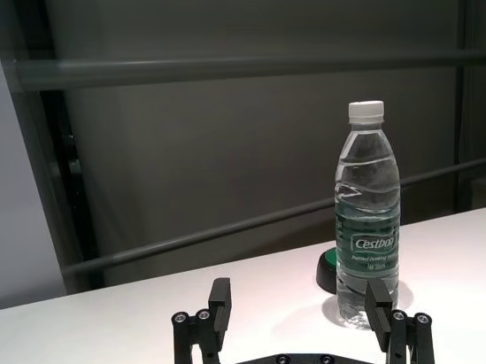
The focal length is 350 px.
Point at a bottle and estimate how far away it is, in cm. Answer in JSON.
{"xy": [366, 188], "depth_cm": 31.7}
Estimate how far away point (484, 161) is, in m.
1.17
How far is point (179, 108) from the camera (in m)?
0.85
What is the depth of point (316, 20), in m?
0.96
